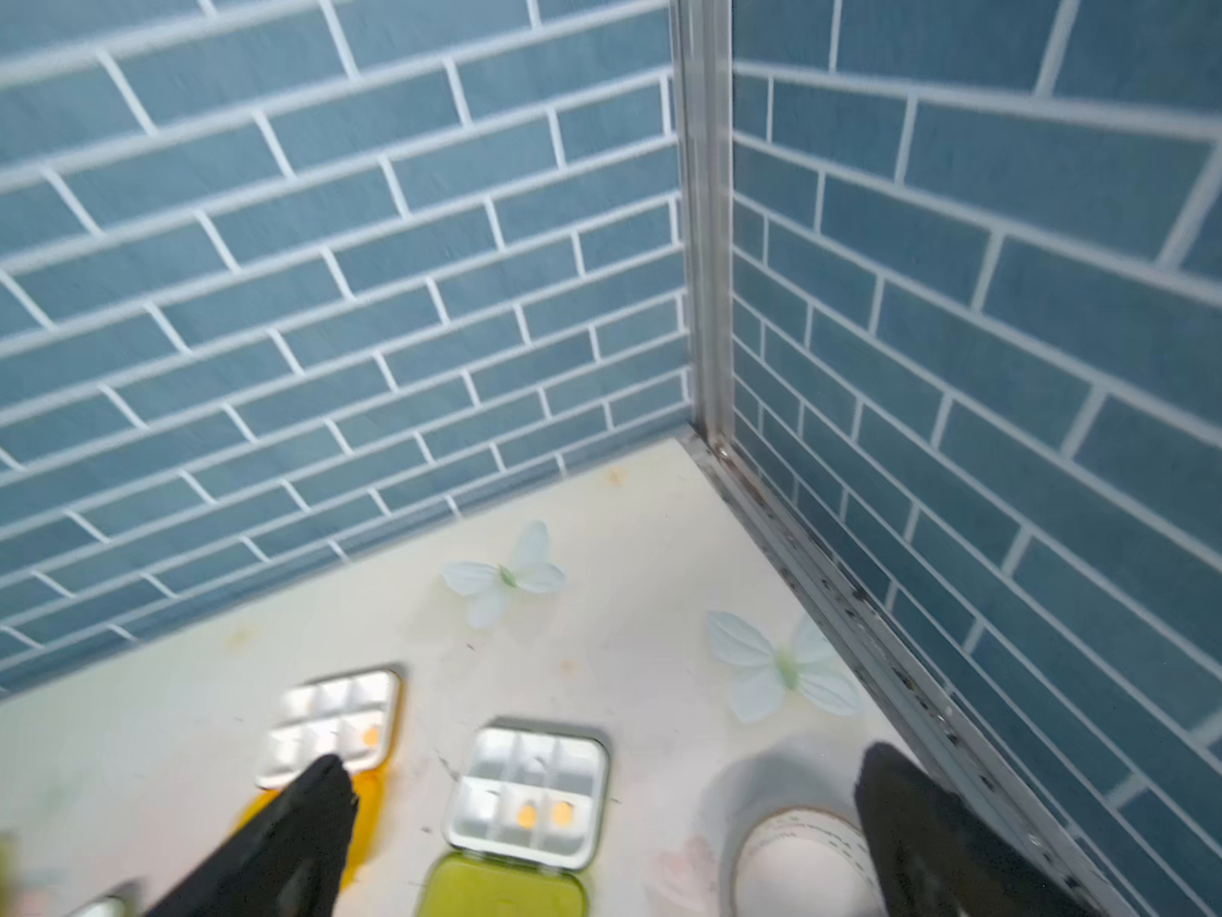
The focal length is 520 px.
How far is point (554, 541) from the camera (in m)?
0.491
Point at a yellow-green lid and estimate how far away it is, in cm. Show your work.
Position in the image: (470, 886)
Opposite edges: (426, 884), (580, 884)
Span in the image = 580 - 426 = 154 px
Actual span ~ 9.3 cm
Distance from the camera = focal length * actual span / span in the image = 520 * 9.3 / 154 = 31.4 cm
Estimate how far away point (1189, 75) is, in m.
0.168
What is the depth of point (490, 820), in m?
0.328
